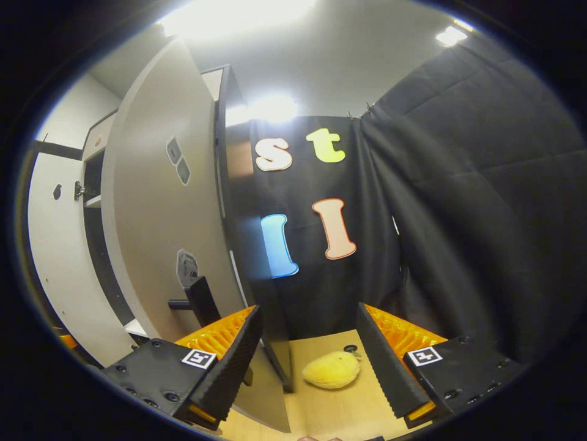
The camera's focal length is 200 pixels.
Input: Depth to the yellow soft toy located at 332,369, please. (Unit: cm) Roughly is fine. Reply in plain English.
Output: Relative to the camera, the yellow soft toy located at 332,369 sits at a depth of 42 cm.
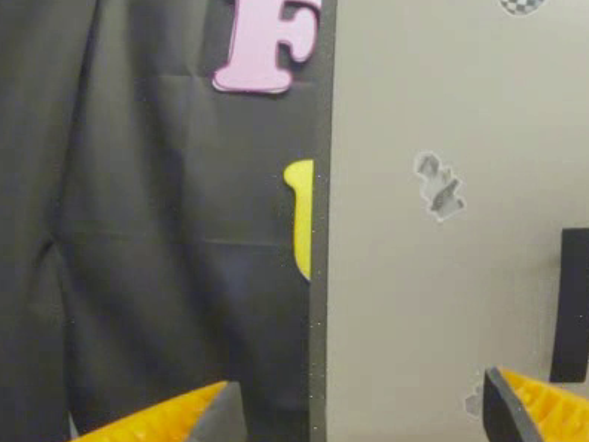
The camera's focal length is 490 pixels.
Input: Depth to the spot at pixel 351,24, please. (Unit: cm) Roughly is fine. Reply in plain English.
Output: Relative to the camera, the spot at pixel 351,24 sits at a depth of 45 cm.
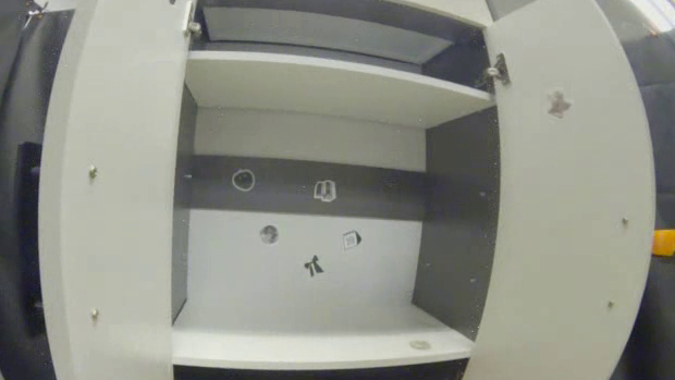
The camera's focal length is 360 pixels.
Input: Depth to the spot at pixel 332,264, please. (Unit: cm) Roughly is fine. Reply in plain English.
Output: Relative to the camera, the spot at pixel 332,264 sits at a depth of 74 cm.
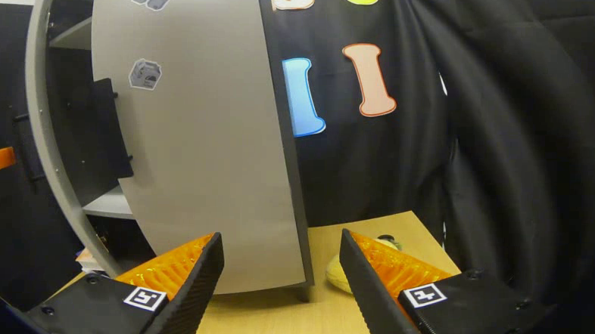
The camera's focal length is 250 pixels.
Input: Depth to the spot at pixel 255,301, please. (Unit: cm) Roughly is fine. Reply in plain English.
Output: Relative to the camera, the spot at pixel 255,301 sits at a depth of 54 cm.
